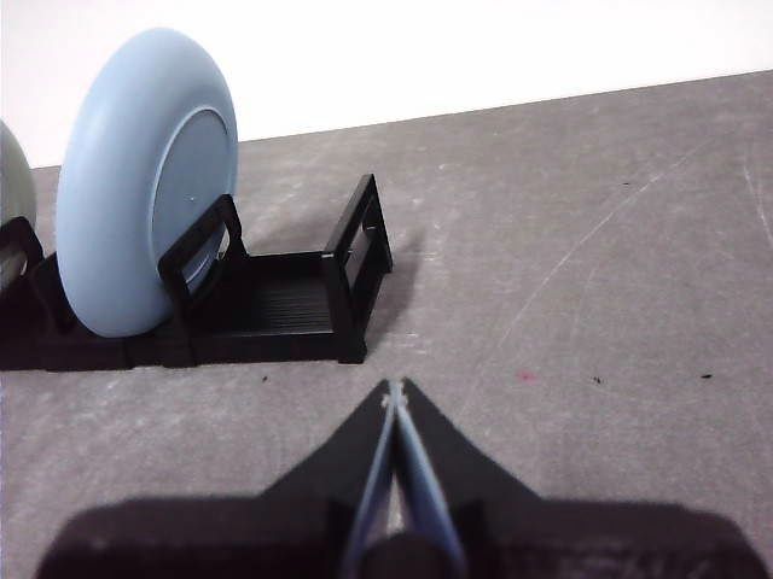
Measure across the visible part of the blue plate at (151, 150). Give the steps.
Actual size ≈ 17.3 cm
Edges: (73, 309), (206, 54)
Size in the image = √((206 - 73)² + (309 - 54)²) = 288 px
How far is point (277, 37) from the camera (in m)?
0.744
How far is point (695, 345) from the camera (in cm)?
30.0
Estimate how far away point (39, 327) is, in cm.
42.9
